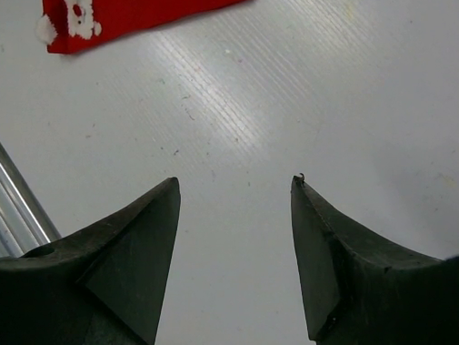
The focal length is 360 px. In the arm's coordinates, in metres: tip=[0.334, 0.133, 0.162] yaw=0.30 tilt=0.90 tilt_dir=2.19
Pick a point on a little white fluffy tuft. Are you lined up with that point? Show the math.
Little white fluffy tuft: pixel (45, 33)
Going straight down, the gripper lands at: (309, 158)
Error right in the image ~ -0.264 m
Error up in the image ~ 0.119 m
Image right, in the arm's axes = (cos(yaw), sin(yaw)) = (cos(0.30), sin(0.30)) = (0.955, 0.296)
Image up, in the arm's axes = (-sin(yaw), cos(yaw)) = (-0.296, 0.955)
Move = error right * image right + error up * image up = -0.264 * (0.955, 0.296) + 0.119 * (-0.296, 0.955) = (-0.287, 0.036) m
Target = tip + move = (0.334, 0.133) + (-0.287, 0.036) = (0.047, 0.169) m
Length of the move = sqrt((-0.287)**2 + 0.036**2) = 0.289 m
Lined up (within 0.02 m)? 0.289 >= 0.02, so no
